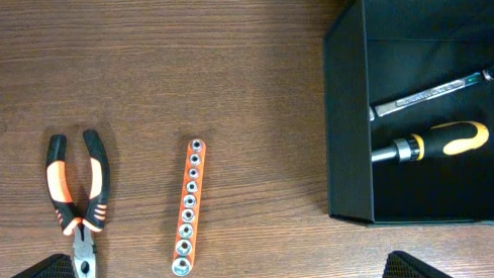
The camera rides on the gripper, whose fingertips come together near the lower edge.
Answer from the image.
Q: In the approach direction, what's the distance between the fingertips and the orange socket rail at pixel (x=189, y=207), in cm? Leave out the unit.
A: 16.7
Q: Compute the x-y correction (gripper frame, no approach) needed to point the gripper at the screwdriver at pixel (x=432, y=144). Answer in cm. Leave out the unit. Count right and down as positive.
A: (18.2, 4.9)
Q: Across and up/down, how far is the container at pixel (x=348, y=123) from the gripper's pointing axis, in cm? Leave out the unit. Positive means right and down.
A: (9.8, 2.5)
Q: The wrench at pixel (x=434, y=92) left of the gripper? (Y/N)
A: N
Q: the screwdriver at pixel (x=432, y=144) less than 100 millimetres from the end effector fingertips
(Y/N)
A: N
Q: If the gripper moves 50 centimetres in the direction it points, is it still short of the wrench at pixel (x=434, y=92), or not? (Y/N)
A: N
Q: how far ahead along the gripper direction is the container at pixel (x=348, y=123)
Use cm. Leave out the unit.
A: 18.5
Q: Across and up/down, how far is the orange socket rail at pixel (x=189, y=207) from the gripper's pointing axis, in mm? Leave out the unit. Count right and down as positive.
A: (-36, 97)
